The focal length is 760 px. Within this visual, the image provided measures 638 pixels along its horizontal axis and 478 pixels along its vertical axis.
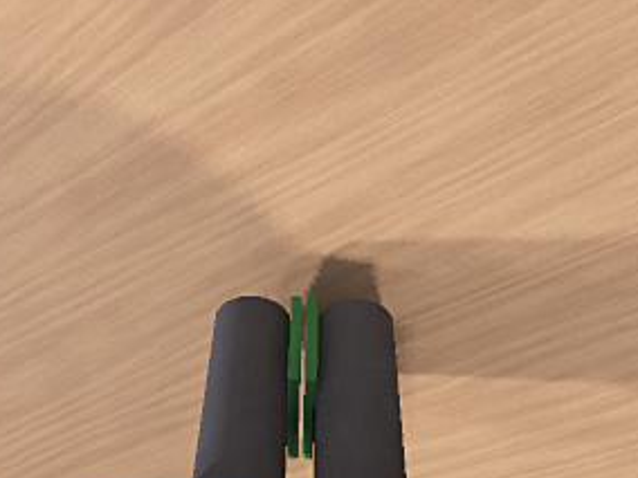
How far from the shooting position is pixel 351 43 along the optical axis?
4.73 inches

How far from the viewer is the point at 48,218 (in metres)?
0.148

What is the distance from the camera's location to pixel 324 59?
12.2 cm

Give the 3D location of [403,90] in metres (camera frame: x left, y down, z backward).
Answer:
(-0.013, -0.023, -0.122)

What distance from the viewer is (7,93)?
0.137 metres

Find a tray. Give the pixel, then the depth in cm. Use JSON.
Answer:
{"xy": [333, 126], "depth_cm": 12.7}

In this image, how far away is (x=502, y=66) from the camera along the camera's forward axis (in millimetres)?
117

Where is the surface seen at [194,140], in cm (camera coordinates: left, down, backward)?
(2.2, -1.7, -13.4)

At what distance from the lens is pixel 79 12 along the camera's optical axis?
0.127m

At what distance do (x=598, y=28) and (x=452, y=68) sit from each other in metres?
0.021

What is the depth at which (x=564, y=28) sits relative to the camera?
11.2cm

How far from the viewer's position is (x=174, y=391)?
16.1 centimetres
